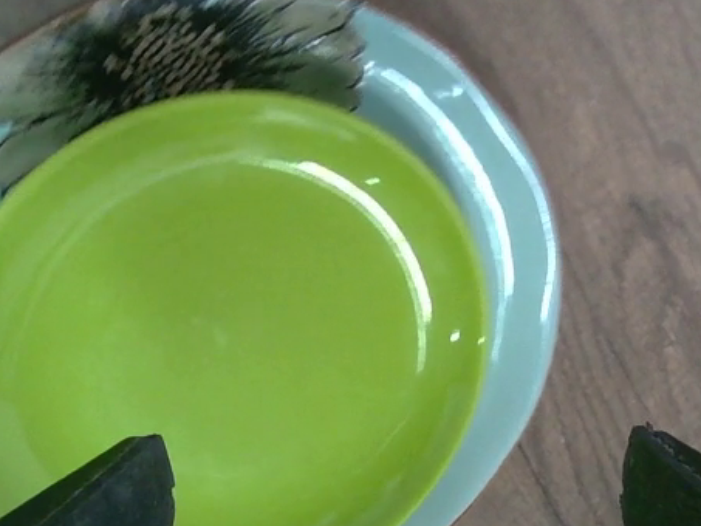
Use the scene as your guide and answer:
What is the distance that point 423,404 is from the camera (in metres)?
0.205

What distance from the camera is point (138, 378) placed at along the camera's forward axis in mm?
175

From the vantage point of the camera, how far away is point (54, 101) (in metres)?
0.148

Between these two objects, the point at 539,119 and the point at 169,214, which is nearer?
the point at 169,214

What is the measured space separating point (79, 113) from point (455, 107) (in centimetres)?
10.4

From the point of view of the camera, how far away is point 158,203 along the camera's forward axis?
0.540ft

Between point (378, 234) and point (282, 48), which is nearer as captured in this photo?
point (282, 48)

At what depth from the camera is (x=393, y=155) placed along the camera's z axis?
17.3cm

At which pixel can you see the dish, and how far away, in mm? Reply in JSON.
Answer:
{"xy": [203, 338], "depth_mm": 180}

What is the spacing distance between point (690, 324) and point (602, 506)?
0.313ft

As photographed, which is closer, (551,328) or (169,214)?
(169,214)

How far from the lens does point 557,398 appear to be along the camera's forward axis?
0.829ft

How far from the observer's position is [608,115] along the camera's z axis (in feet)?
0.755

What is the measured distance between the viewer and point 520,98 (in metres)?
0.214

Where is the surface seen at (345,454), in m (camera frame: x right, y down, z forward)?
(-0.001, 0.064, 0.205)

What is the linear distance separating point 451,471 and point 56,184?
0.155m

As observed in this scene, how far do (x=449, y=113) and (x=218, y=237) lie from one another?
78mm

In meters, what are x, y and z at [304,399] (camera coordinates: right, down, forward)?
(-0.015, 0.044, 0.196)
